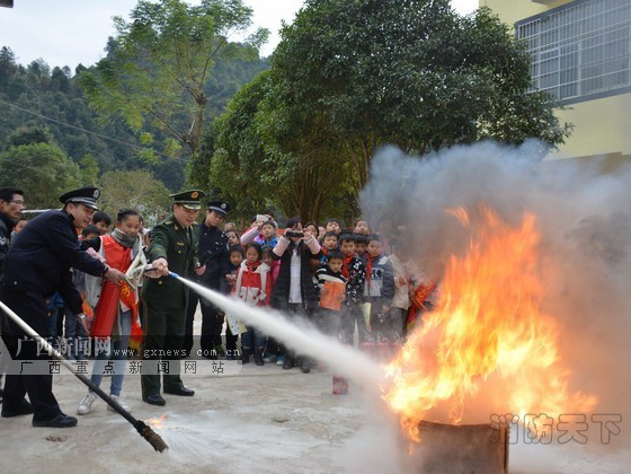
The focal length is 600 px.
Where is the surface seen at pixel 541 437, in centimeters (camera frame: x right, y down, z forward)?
(187, 166, 501)

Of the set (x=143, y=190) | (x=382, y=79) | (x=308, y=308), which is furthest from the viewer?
(x=143, y=190)

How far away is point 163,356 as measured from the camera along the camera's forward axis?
21.7 feet

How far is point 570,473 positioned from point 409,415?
1395mm

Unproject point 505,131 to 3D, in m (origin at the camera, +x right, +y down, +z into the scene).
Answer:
(4.01, -2.23, 12.76)

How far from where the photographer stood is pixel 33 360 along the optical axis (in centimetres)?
559

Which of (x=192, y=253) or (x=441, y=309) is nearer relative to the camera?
(x=441, y=309)

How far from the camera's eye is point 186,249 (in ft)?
22.1

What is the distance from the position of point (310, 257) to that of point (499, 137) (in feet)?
20.6

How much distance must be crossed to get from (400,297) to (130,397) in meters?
3.62

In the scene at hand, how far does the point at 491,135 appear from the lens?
12.8 metres

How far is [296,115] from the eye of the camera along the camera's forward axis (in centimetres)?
1491

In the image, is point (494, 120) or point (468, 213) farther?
point (494, 120)

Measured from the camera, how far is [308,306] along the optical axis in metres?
8.32

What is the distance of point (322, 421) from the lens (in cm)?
584

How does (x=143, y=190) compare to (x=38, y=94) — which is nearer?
(x=143, y=190)

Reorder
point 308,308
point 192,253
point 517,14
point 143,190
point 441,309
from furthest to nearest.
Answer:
point 143,190, point 517,14, point 308,308, point 192,253, point 441,309

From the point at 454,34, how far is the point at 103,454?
35.3 ft

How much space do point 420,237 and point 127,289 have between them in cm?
301

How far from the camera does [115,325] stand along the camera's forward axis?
6177 millimetres

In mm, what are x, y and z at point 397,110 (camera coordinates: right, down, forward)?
(1679, -2608, 12390)

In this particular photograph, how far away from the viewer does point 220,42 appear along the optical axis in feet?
98.4

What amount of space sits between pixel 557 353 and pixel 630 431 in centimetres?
116
